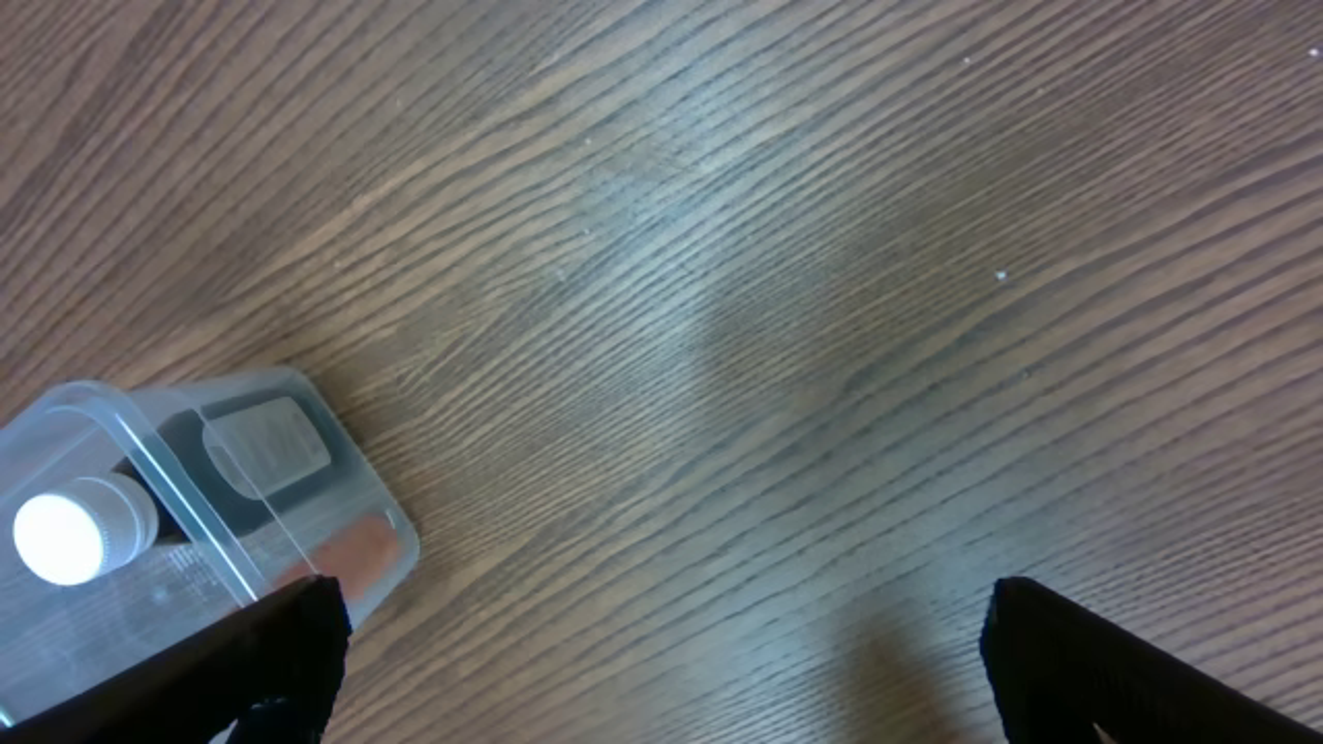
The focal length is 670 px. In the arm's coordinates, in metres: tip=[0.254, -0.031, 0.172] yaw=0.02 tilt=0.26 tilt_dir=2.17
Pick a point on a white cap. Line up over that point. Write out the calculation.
White cap: at (85, 525)
Where the gripper would land: (723, 361)
Offset right in the picture ≈ -0.184 m
Offset up in the picture ≈ -0.034 m
Picture right, in the arm's axes = (cos(yaw), sin(yaw)) = (cos(0.02), sin(0.02)) = (1.000, 0.020)
Picture up, in the arm's axes = (-sin(yaw), cos(yaw)) = (-0.020, 1.000)
Move = offset right × picture right + offset up × picture up = -0.184 × (1.000, 0.020) + (-0.034) × (-0.020, 1.000) = (-0.183, -0.038) m
New position = tip + move = (0.254, -0.031) + (-0.183, -0.038) = (0.071, -0.069) m
Distance to move = √((-0.183)² + (-0.038)²) = 0.187 m
Already lined up (within 0.02 m)? 0.187 ≥ 0.02, so no
